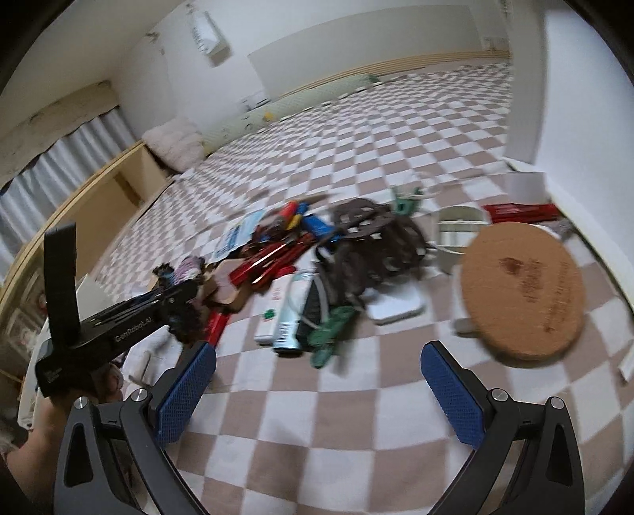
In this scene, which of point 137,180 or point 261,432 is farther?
point 137,180

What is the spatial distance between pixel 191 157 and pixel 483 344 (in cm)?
127.2

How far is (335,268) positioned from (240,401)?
0.405 ft

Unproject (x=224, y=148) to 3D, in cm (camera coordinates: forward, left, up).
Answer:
(99.6, 45.0, 59.2)

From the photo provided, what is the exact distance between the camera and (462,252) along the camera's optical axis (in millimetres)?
147

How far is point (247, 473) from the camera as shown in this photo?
0.115m

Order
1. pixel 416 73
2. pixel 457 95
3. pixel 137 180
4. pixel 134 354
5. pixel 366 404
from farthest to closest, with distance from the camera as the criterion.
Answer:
pixel 137 180
pixel 416 73
pixel 457 95
pixel 134 354
pixel 366 404

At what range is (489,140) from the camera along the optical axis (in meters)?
0.260

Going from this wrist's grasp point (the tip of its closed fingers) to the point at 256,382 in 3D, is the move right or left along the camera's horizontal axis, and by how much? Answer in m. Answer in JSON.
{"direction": "left", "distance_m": 0.049}

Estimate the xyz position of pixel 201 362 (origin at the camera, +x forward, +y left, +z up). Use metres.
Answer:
(0.093, 0.051, -0.039)

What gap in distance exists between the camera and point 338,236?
16.9cm

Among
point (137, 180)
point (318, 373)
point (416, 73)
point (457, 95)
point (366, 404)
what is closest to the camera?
point (366, 404)

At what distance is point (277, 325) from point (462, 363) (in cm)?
13.9

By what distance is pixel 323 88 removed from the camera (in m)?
0.863

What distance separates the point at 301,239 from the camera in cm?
26.0

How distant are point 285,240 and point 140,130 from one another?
160.4 cm

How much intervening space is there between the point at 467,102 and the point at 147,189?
1.406 metres

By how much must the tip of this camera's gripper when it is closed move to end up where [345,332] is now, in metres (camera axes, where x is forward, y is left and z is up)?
(0.042, -0.018, -0.006)

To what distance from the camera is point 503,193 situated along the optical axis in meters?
0.190

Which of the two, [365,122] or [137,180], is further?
[137,180]

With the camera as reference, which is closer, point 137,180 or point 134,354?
point 134,354

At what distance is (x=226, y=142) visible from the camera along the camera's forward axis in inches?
40.64

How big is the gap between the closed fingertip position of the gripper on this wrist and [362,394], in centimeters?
4.4

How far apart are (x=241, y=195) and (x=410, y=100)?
51.6 centimetres

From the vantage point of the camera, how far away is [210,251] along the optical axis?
14.59 inches

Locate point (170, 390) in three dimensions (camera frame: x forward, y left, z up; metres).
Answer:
(0.069, 0.054, -0.042)

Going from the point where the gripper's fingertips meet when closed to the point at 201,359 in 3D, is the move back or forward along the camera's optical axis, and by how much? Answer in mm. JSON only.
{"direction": "back", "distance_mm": 36}
